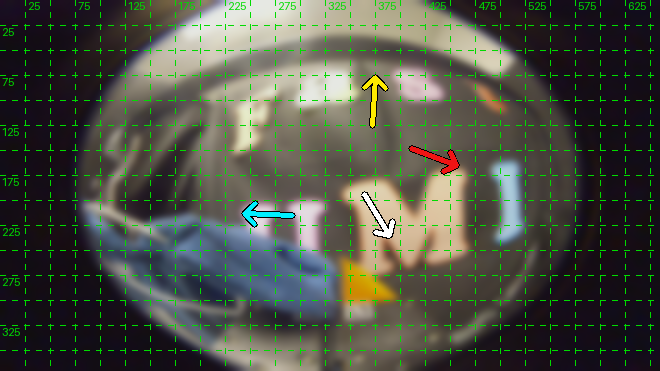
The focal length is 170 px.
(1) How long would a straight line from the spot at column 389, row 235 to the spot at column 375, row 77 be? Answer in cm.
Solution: 77.2 centimeters
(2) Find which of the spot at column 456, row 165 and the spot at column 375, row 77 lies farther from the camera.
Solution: the spot at column 375, row 77
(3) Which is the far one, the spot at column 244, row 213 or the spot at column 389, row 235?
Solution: the spot at column 244, row 213
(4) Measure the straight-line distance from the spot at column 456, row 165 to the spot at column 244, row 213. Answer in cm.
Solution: 84.0 centimeters
